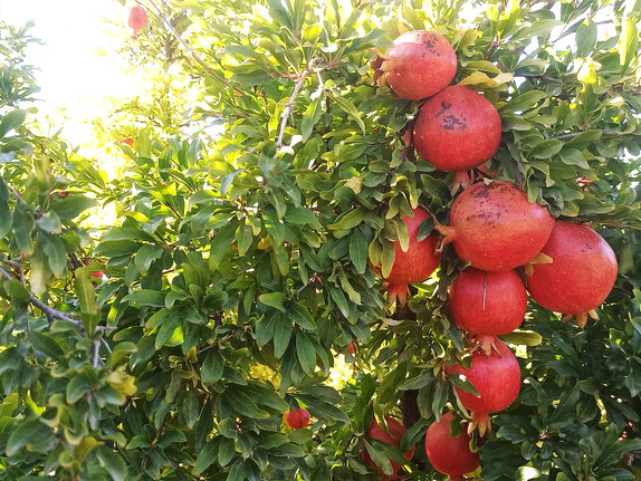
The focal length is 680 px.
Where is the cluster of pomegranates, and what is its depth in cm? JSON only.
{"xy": [486, 246], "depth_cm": 68.9}
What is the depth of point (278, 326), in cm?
69.1
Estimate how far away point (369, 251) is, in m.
0.71
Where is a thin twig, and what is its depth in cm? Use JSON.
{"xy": [290, 107], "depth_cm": 66.4}
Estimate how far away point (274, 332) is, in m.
0.69
